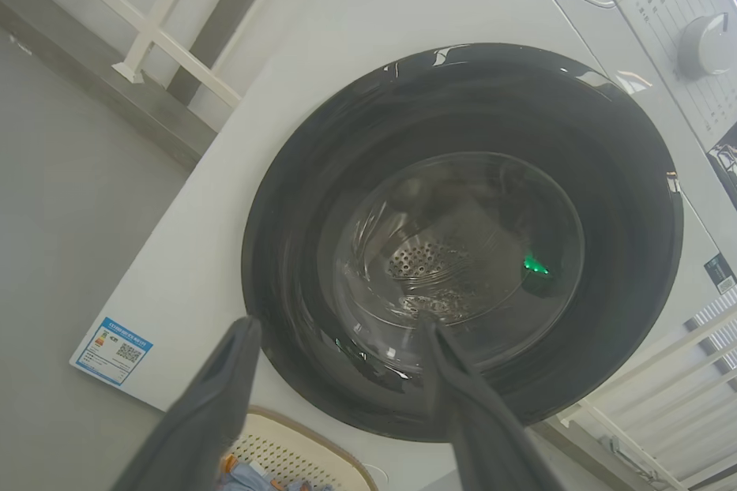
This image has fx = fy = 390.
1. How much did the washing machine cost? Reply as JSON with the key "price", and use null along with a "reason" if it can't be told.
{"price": null, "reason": "The photo does not show what the machine cost."}
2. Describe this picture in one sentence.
A two-fingered gripper is in front of a white front-loading washing machine with a round dark-rimmed door, and a basket holding some cloth sits nearby.
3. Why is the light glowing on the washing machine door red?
It's green, not red.
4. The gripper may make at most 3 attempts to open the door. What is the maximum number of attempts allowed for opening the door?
At most 3 attempts are allowed.
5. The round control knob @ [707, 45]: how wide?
4.6 cm.
